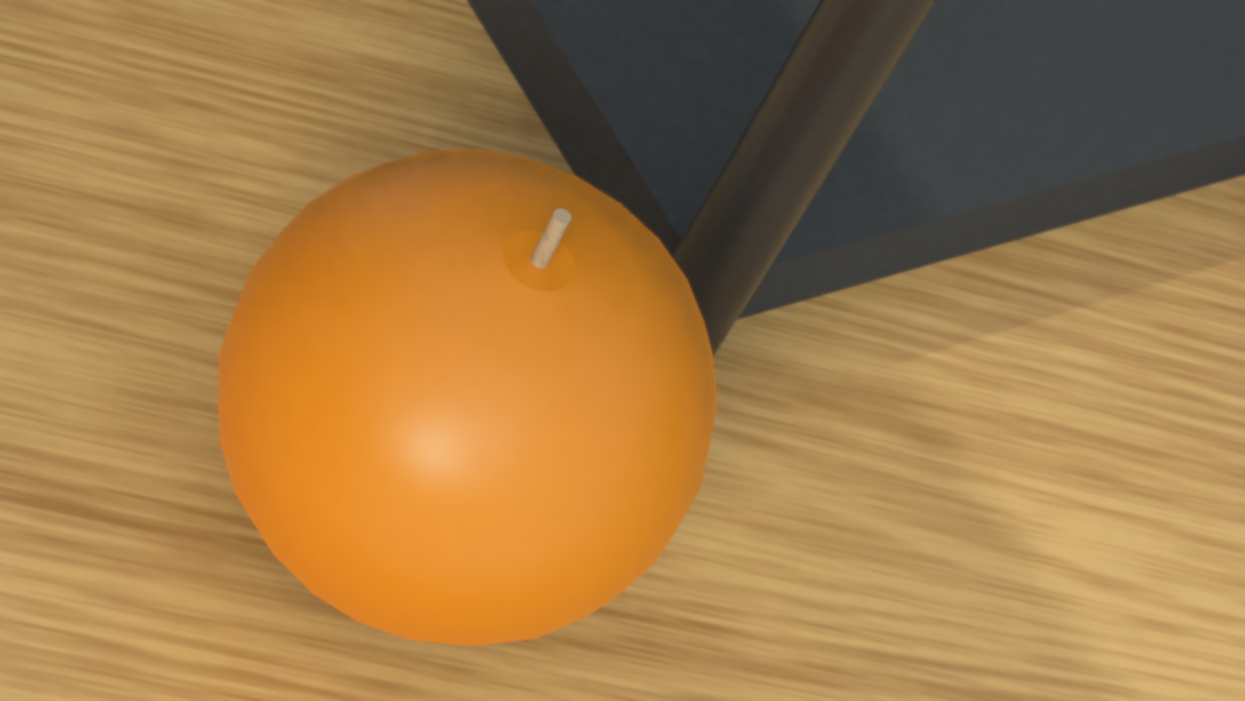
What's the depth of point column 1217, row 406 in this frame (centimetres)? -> Roughly 52.7 cm.
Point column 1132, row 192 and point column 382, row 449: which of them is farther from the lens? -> That's point column 1132, row 192.
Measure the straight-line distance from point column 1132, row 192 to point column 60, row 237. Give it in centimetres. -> Somewhere around 20.1 cm.
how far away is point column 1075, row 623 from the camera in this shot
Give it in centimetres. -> Somewhere near 48.6 cm.
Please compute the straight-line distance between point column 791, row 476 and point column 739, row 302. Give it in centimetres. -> Around 3.1 cm, point to point.
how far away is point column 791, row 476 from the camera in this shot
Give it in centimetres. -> 48.4 cm or so.
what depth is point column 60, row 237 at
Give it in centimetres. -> 46.1 cm from the camera.
